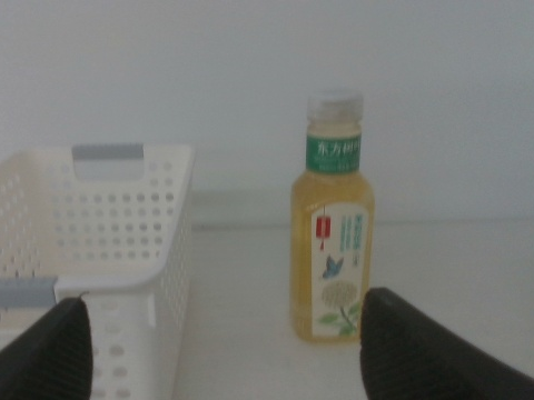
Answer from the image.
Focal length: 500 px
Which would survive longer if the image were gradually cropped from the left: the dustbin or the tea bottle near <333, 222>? the tea bottle
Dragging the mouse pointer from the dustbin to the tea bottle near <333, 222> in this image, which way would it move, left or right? right
